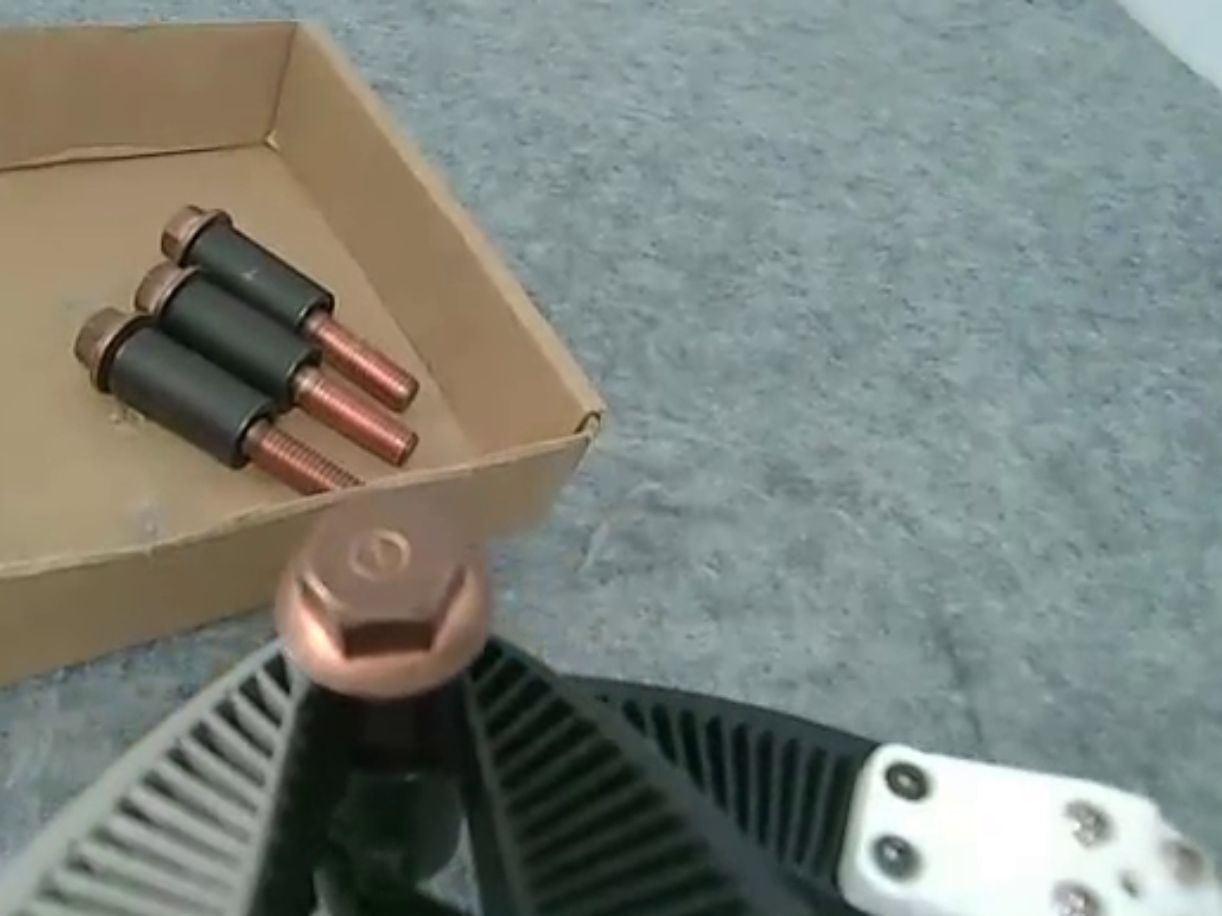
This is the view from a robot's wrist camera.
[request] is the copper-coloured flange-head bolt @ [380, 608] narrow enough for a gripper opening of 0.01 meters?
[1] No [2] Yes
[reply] 1
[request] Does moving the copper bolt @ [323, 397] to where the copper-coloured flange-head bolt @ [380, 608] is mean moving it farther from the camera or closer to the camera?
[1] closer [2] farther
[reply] 1
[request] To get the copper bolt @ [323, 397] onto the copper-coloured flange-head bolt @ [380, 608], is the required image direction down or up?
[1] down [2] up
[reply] 1
